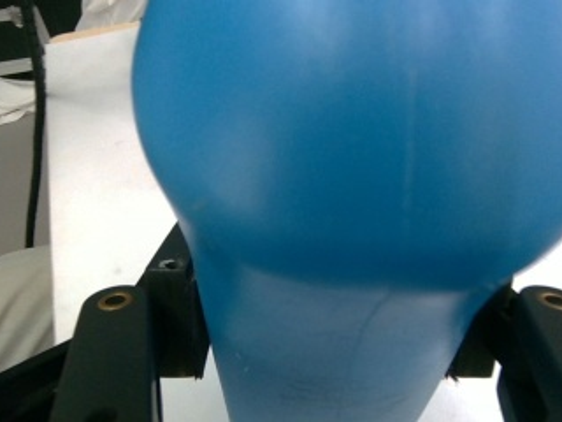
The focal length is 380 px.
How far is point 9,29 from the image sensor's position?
1546 millimetres

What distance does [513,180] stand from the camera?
4.3cm

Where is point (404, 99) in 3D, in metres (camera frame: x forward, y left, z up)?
(0.040, -0.013, 0.012)

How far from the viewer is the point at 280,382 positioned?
72 millimetres

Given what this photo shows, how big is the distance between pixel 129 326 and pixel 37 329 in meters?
0.410

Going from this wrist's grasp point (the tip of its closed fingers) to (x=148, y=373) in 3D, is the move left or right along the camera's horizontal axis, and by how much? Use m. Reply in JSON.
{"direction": "left", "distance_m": 0.026}

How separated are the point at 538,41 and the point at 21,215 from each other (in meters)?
1.464

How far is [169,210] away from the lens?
0.942 feet

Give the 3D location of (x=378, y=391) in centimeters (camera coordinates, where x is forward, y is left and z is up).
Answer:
(7.2, -1.8, -3.4)

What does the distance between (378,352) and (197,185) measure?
1.54 inches

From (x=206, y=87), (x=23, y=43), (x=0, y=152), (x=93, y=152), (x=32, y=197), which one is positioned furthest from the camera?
(x=23, y=43)

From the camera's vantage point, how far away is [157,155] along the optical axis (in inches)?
1.83

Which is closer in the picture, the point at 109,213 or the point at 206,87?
the point at 206,87

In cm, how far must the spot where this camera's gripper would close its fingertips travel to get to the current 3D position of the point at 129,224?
20.3

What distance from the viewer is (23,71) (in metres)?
1.650

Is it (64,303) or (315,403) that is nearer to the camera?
(315,403)

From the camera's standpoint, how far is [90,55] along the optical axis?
47.9cm

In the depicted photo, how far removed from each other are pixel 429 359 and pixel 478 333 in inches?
0.74

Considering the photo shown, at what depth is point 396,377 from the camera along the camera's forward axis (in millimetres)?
68

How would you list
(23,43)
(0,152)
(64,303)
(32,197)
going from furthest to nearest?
1. (23,43)
2. (0,152)
3. (32,197)
4. (64,303)

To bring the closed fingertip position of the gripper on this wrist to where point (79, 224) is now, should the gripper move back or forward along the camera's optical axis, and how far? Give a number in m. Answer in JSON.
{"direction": "forward", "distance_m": 0.165}

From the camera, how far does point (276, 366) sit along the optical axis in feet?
0.220

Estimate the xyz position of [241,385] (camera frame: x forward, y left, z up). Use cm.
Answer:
(8.0, 0.8, -3.7)

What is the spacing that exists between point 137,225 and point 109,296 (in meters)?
0.216

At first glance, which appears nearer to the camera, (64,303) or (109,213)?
(64,303)

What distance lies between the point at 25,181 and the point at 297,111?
62.26 inches

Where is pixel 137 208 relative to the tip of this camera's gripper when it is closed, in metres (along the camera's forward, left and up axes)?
(0.176, 0.116, 0.008)
